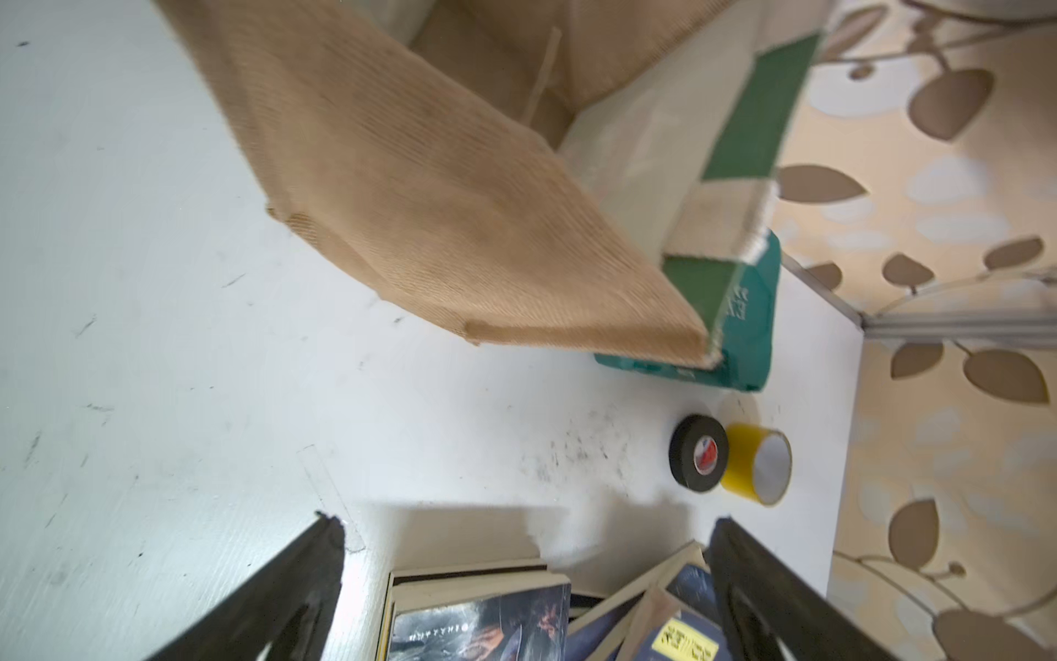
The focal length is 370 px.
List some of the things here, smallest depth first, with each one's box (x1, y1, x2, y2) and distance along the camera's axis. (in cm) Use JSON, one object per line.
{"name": "book", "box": [376, 560, 571, 661], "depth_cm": 28.9}
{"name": "book", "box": [614, 587, 731, 661], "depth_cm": 33.3}
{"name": "book", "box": [666, 561, 720, 622], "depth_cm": 36.8}
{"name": "book", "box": [569, 590, 606, 621], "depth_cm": 37.8}
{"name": "teal plastic package", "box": [595, 232, 781, 392], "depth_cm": 43.3}
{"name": "black tape roll", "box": [669, 415, 729, 492], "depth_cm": 44.6}
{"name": "yellow tape roll", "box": [721, 423, 792, 506], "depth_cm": 45.1}

